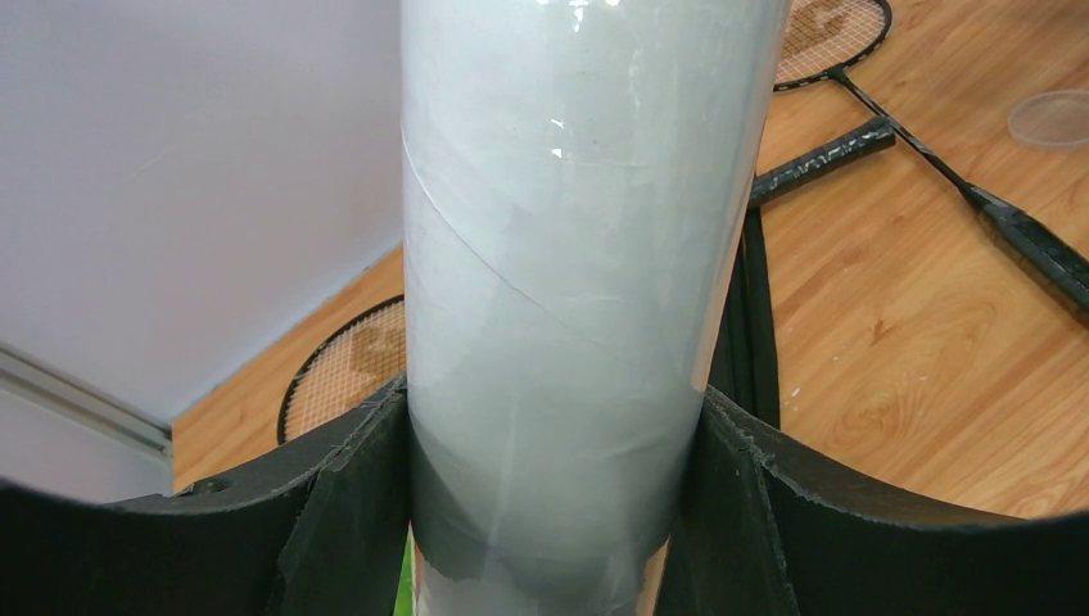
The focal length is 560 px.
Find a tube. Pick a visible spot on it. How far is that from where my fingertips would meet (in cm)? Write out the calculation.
Where the fingertips would meet: at (549, 378), depth: about 14.9 cm
Tube: at (583, 114), depth: about 7.4 cm
Ahead = object depth - fingertip depth = 7.4 - 14.9 = -7.5 cm
Right of the fingertips: about 0.5 cm
Down from the fingertips: about -4.4 cm
Total distance = sqrt(ahead^2 + right^2 + down^2) = sqrt((-7.5)^2 + 0.5^2 + (-4.4)^2) = 8.7 cm
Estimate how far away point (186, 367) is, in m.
0.69
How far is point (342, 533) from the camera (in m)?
0.08
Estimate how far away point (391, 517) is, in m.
0.11
